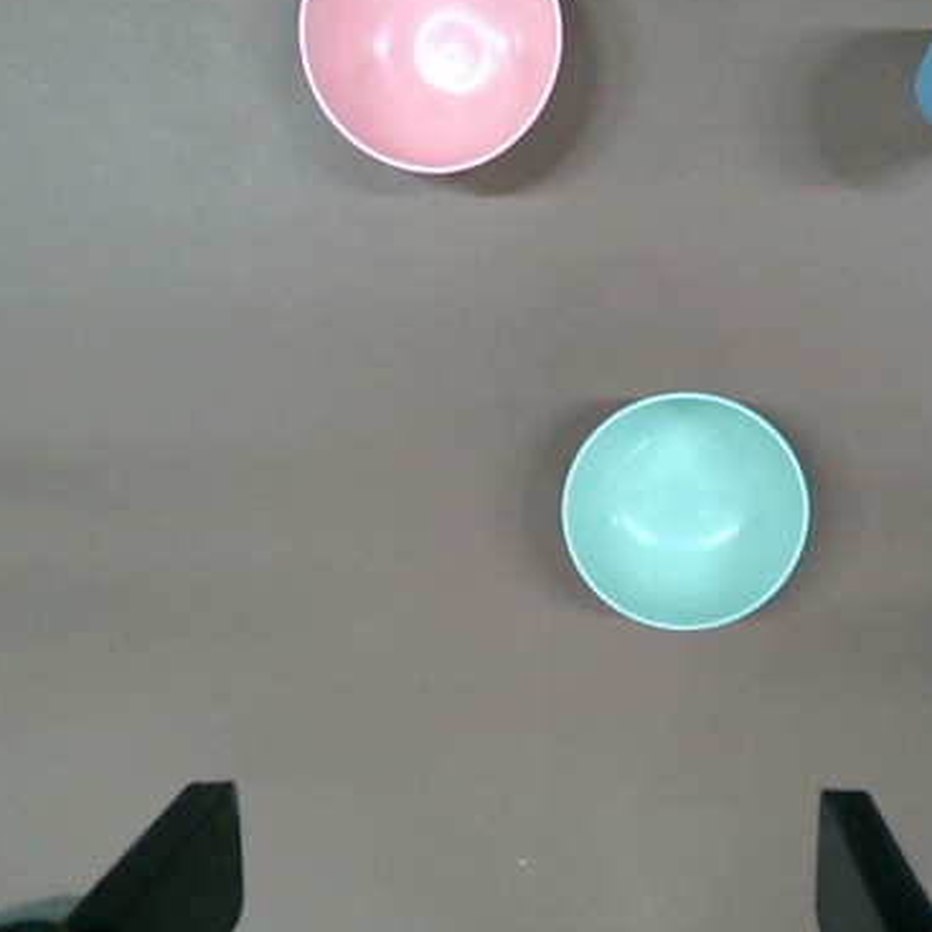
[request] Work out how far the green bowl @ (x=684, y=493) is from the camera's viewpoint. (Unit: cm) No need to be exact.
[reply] 59
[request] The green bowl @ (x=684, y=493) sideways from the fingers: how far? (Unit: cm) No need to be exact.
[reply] 6 right
